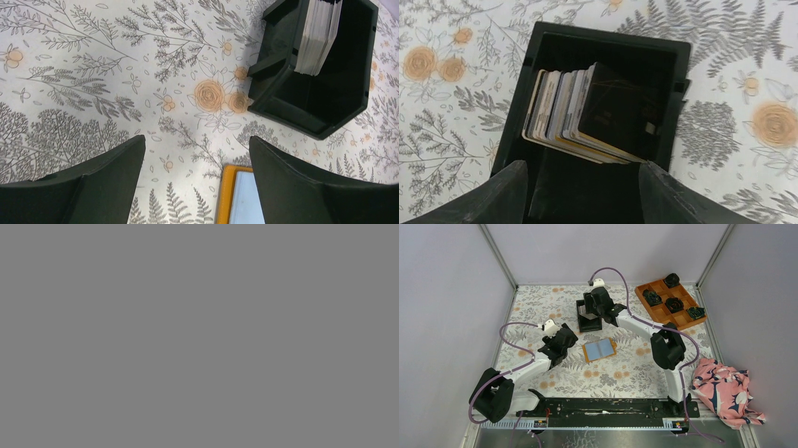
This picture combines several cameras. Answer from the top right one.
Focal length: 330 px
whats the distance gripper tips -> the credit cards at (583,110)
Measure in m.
0.091 meters, roughly.
